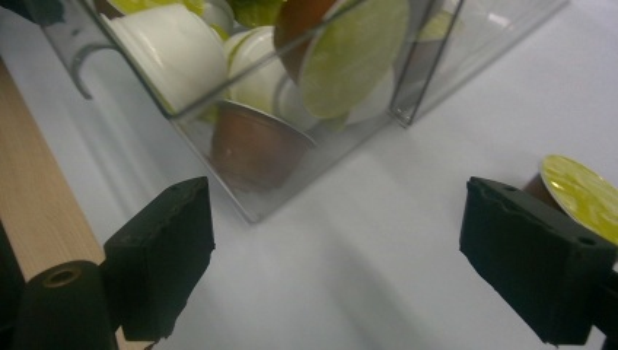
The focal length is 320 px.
What depth does the camera see the loose green-lidded capsule at 582,193 at in cm? Reply in plain English.
The depth of the loose green-lidded capsule at 582,193 is 13.3 cm.

Say how far point 196,323 is from point 35,174. In cm, please. Reply in plain English.
Between point 196,323 and point 35,174, the distance is 16.0 cm.

For this image, determine the depth of point 201,51. In cm, please. Reply in plain English.
The camera depth at point 201,51 is 12.2 cm.

Point 107,121 — depth in cm? Reply in plain English.
The estimated depth of point 107,121 from the camera is 20.1 cm.

Which lies at the greater depth: point 196,323 or point 35,174? Reply in plain English.
Comparing point 196,323 with point 35,174, the object at greater depth is point 35,174.

Please compute the straight-line distance between the loose green-lidded capsule at 582,193 and point 201,51. In cm, please. Reply in plain English.
Measured in 3D, the distance from the loose green-lidded capsule at 582,193 to point 201,51 is 16.7 cm.

